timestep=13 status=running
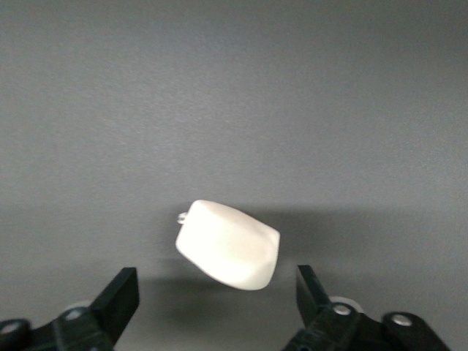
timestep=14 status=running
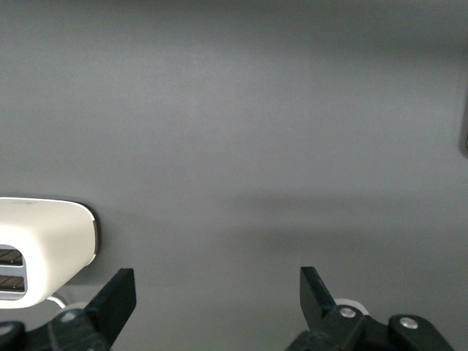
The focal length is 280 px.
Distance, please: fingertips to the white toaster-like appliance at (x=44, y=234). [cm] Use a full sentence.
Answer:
The distance separating the white toaster-like appliance at (x=44, y=234) from the fingertips is 38 cm.
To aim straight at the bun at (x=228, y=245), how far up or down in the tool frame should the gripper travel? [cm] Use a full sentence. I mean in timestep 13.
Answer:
Looking through the wrist camera, the vertical separation between the gripper's forward line and the bun at (x=228, y=245) is 2 cm up.
